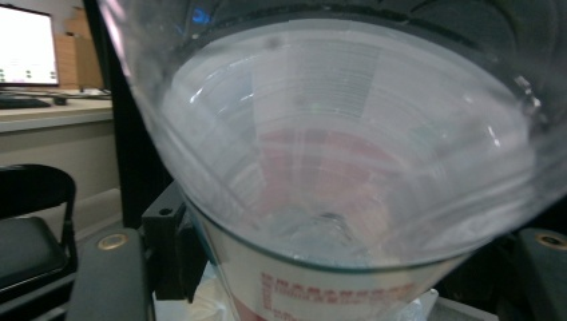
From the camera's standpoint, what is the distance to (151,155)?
4.956ft

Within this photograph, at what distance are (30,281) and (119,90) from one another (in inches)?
31.04

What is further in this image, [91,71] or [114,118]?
[91,71]

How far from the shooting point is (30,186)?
0.758 m

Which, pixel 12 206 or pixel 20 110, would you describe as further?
pixel 20 110

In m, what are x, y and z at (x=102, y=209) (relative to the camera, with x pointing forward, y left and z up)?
(1.868, 1.175, -0.315)

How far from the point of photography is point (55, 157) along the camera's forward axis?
56.25 inches

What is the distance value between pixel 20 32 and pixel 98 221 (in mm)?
1100

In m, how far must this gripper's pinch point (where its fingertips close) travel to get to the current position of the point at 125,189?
1.594

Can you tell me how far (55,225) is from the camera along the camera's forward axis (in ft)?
3.872

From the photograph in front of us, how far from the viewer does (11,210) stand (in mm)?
770

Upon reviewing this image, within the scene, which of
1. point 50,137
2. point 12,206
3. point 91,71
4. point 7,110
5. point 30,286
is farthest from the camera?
point 91,71

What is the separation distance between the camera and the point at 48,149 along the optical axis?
1.389m

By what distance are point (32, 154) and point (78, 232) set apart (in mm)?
594

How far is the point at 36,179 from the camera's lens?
76.0 centimetres

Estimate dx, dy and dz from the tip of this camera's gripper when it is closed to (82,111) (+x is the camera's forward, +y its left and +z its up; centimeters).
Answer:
(137.4, 105.0, 26.1)

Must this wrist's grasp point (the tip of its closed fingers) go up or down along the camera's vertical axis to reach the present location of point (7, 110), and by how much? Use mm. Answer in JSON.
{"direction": "up", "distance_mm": 230}

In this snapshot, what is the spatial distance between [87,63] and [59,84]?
5.546 ft

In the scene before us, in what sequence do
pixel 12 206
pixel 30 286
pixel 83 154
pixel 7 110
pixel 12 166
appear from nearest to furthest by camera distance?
pixel 12 166
pixel 12 206
pixel 30 286
pixel 7 110
pixel 83 154

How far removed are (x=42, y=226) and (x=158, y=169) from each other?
59.6cm

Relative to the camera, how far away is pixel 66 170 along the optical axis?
1.497m

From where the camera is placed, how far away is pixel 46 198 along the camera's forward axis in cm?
81.8

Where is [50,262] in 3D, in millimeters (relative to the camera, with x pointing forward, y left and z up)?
(897, 728, -319)

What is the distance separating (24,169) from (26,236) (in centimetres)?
42.5

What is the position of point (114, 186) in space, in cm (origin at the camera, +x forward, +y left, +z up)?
(180.5, 105.9, -16.2)

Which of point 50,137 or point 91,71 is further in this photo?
point 91,71
